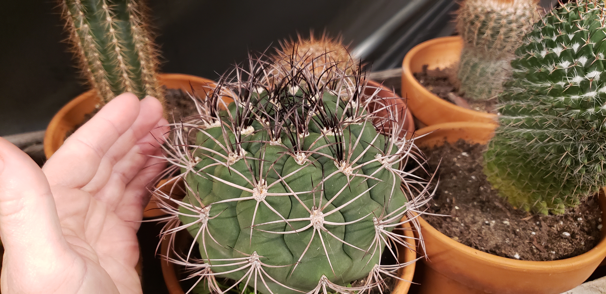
Relative to the camera, the spot at pixel (273,17) sits at a depth of 417 mm.
The z-distance from the camera to the terracotta pot at (89,105) is 377 mm.
Of the spot at pixel (67,69) and the spot at pixel (131,159), the one nearer the lens is the spot at pixel (131,159).
The distance of the terracotta pot at (89,105) from the spot at pixel (273,17) is about 192 mm.
The spot at pixel (356,211) is at a depth of 206 mm.
